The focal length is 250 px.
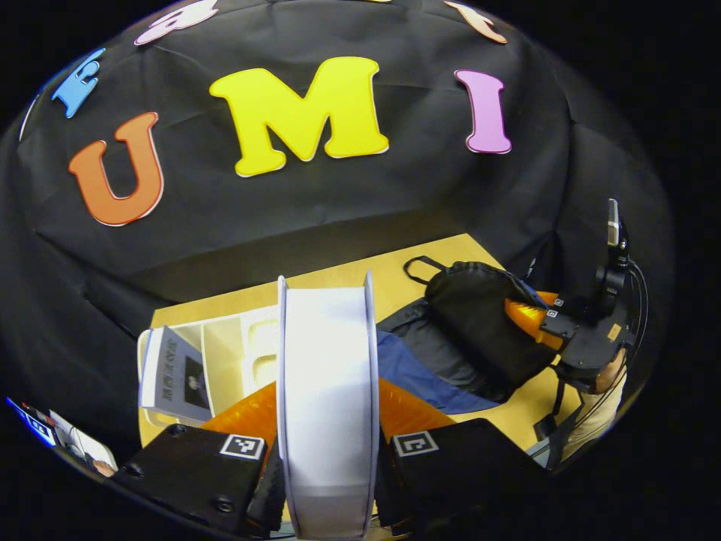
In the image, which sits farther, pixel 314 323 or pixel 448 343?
pixel 448 343

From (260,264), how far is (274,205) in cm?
19.4

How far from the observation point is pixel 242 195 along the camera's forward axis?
46.8 centimetres

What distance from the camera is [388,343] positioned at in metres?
0.467

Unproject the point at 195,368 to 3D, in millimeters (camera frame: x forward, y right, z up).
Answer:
(306, -274, -191)

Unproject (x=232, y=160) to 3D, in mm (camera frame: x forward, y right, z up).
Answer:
(406, -260, 269)

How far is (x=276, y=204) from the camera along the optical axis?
0.508 meters

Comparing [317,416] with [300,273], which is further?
[300,273]

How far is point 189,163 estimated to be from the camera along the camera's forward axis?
0.368 metres

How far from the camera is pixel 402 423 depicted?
8.0 cm

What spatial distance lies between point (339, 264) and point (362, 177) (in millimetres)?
302

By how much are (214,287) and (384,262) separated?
51.0cm

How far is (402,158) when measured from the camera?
51.4cm

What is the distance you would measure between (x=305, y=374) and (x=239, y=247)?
538 mm

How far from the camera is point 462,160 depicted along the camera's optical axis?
0.539m

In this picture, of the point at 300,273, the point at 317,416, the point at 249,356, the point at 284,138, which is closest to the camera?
the point at 317,416

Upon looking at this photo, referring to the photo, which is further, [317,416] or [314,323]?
[314,323]

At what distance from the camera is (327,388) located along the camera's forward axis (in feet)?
0.309

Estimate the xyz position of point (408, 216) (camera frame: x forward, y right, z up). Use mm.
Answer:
(638, 136, 168)

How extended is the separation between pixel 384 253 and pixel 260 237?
14.72 inches

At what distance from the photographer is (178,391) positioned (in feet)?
0.755

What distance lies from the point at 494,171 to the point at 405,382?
25.42 inches

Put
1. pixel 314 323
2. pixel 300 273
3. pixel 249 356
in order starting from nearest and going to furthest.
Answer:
1. pixel 314 323
2. pixel 249 356
3. pixel 300 273
